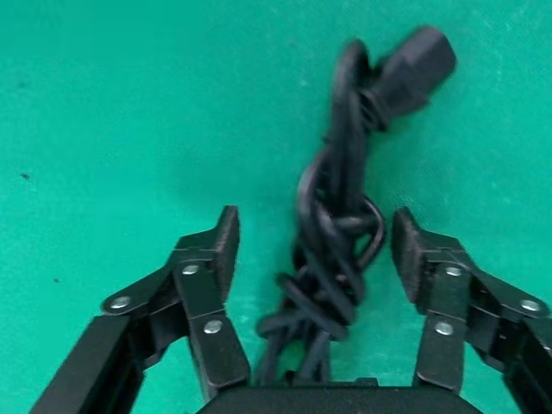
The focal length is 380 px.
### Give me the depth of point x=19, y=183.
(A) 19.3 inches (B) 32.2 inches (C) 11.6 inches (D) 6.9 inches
D

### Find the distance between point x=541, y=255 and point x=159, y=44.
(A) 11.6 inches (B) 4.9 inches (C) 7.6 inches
C

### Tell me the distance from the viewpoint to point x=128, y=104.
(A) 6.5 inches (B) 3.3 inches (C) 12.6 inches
A

